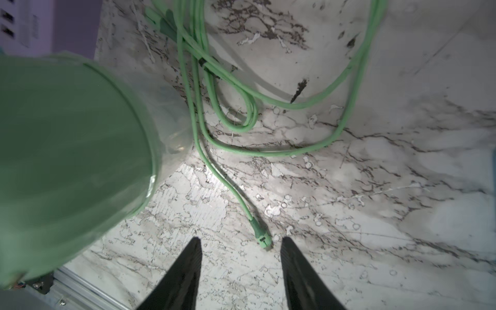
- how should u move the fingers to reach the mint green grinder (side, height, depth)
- 5.9 cm to the left, 6.0 cm up and 0.5 cm back.
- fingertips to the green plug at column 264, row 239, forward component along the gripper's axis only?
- 4.6 cm.
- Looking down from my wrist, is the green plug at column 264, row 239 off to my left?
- No.
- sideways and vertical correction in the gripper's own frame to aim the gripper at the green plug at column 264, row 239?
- 2.0 cm to the right and 5.2 cm down.
